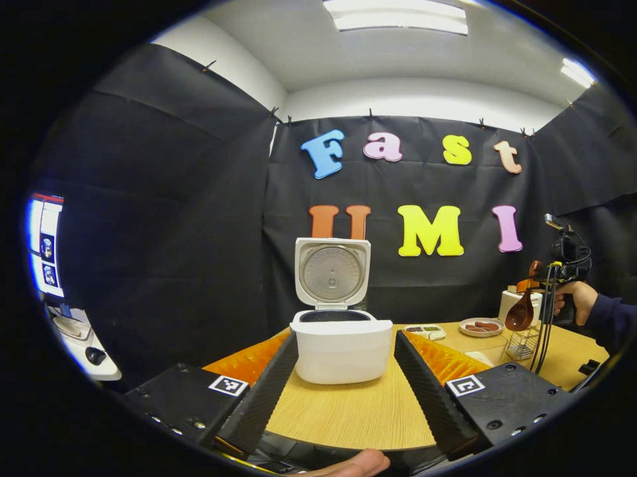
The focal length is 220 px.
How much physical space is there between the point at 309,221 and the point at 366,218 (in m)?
0.299

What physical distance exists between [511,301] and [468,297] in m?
0.289

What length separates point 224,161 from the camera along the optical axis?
88.8 centimetres

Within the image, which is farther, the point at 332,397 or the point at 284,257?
the point at 284,257

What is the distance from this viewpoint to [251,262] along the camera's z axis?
3.372 ft

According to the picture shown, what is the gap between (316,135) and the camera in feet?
3.863

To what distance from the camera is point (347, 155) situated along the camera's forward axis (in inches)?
43.63

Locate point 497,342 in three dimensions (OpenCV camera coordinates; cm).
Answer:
(57.1, 40.1, 42.4)

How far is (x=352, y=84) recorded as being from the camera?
1.596m

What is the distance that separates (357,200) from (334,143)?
43.6cm

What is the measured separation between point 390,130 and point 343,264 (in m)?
0.991

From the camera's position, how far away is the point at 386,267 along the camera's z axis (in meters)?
0.967

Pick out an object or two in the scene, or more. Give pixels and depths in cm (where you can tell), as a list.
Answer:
- wire chopstick holder (521, 344)
- wooden table (355, 414)
- white rice cooker (342, 348): 36.3 cm
- wooden spoon (520, 315)

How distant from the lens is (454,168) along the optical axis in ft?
2.996

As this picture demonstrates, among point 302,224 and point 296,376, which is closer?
point 296,376

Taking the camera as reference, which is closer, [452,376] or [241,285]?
[452,376]

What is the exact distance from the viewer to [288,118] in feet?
4.055

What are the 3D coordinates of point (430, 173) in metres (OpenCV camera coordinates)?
(0.581, -0.400, 0.960)
